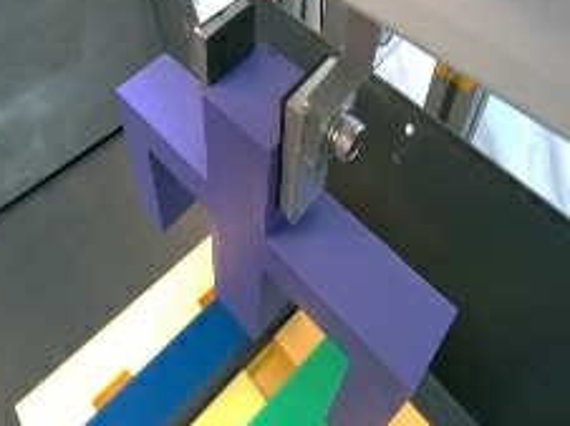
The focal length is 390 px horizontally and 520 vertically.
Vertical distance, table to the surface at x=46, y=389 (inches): 2
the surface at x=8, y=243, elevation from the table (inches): 0
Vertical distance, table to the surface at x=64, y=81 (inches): 2
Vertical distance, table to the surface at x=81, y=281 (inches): 0
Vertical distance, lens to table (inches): 13
